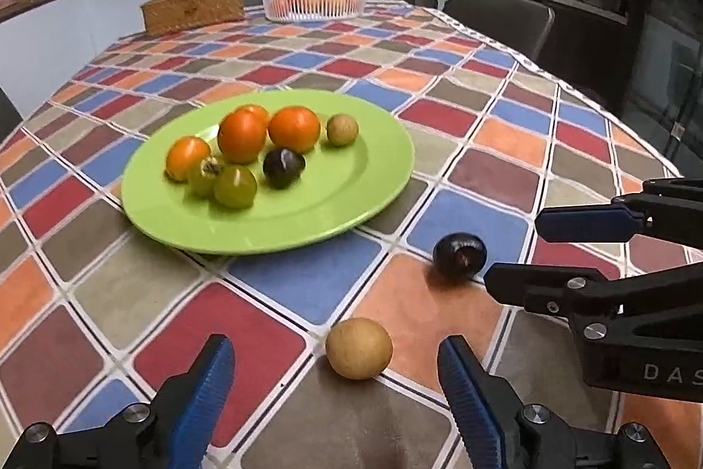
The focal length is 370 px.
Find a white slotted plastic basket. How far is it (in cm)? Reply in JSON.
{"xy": [315, 0], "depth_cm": 69.9}
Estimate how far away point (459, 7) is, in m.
0.728
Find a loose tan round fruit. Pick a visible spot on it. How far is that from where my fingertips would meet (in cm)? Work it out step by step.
Where the fingertips would meet: at (335, 342), depth: about 13.1 cm
Loose tan round fruit: at (359, 348), depth: about 14.7 cm
Forward = object depth - fingertip depth = 14.7 - 13.1 = 1.6 cm
Right of the fingertips: about 1.0 cm
Down from the fingertips: about 0.7 cm
Total distance = sqrt(forward^2 + right^2 + down^2) = sqrt(1.6^2 + 1.0^2 + 0.7^2) = 2.0 cm
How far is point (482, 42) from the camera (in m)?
0.611
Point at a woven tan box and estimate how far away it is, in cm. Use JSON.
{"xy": [193, 9], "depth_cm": 72.2}
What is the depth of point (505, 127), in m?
0.338
